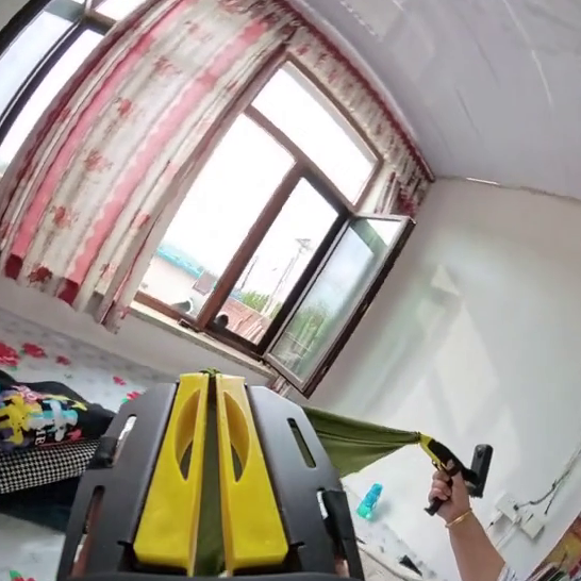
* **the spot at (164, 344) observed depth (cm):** 205
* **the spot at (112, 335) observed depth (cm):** 182
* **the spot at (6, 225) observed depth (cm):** 129
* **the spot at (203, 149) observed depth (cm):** 191
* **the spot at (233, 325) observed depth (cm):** 277
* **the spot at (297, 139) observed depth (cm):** 260
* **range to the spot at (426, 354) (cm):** 236
